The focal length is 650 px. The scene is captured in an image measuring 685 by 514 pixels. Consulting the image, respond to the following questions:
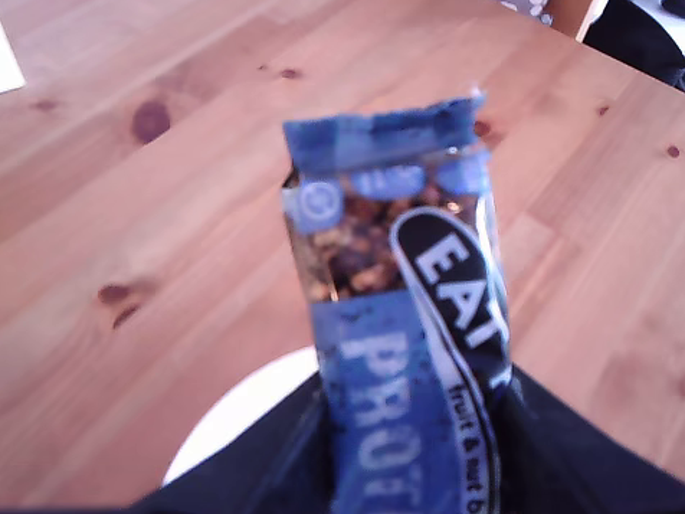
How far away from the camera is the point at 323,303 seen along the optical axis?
112mm

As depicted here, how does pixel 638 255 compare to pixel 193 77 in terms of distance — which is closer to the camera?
pixel 638 255

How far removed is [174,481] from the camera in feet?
0.297

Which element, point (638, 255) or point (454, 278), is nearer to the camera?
point (454, 278)

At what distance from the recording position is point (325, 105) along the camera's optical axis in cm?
48.9

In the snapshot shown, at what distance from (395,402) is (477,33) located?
502 millimetres

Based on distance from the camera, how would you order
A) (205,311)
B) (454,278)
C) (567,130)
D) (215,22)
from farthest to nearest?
(215,22), (567,130), (205,311), (454,278)

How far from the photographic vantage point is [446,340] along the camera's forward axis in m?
0.110

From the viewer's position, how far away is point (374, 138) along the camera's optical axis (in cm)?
11.2

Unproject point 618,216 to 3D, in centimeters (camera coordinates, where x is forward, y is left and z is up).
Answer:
(43.6, -19.0, 2.8)

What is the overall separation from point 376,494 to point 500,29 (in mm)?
522

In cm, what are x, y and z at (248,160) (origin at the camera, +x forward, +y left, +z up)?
(45.4, 6.5, 6.7)

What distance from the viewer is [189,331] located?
0.376m

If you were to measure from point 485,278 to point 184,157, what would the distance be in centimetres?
37.4

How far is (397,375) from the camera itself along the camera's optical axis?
0.362 feet

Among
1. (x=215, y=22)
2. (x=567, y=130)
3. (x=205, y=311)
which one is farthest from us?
(x=215, y=22)

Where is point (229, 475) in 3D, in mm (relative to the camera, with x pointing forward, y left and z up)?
(90, 15, -29)

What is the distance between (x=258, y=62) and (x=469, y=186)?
1.437 feet

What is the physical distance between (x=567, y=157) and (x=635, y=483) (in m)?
0.418

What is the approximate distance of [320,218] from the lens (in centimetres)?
11.1

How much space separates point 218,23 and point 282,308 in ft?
0.915

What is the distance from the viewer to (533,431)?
9.9cm

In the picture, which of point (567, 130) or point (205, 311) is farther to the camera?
point (567, 130)
